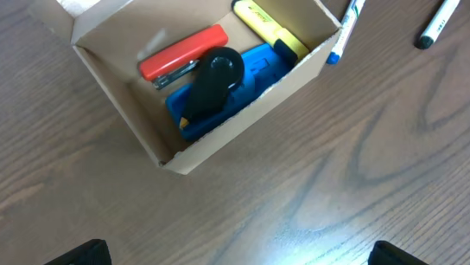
Query: Turning the picture 90 degrees anticlockwise into portrait, which half would hold the blue-capped white marker at column 348, row 17, the bottom or top?
[A] top
[B] bottom
Result: [A] top
Query: To crop away whatever lies beyond the blue-capped white marker at column 348, row 17, on the side opposite the black-capped white marker at column 436, row 25, which edge of the image would you trim, left or right?
[A] right
[B] left
Result: [B] left
